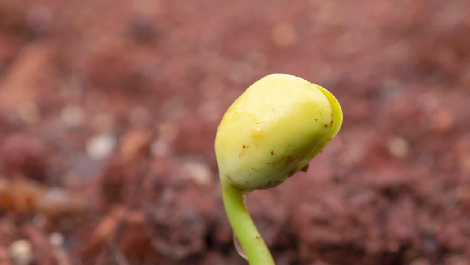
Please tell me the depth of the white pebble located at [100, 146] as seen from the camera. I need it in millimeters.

about 123 mm

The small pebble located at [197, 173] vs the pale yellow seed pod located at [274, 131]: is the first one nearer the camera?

no

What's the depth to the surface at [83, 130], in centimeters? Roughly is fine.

about 13 cm

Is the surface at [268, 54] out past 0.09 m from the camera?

yes

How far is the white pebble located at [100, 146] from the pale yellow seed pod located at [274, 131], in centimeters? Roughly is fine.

about 6 cm

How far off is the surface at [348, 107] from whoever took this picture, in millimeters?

about 130 mm

